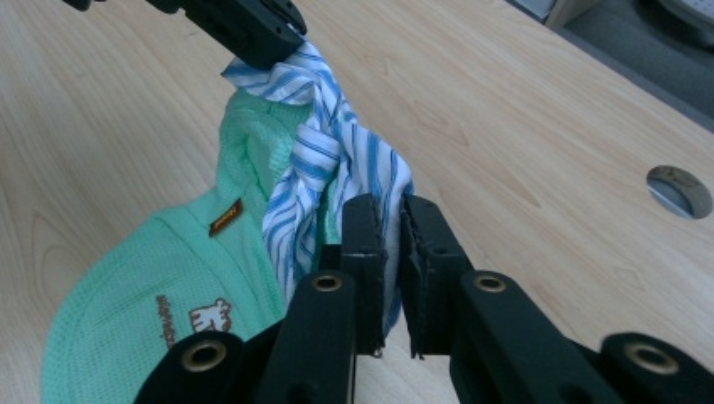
the point at (527, 260) z distance from camera (metres):
0.25
estimated depth of the point at (17, 19) (metres):
0.34
measured depth of the point at (202, 295) (metres):
0.22
the point at (657, 234) depth value (metres):
0.26
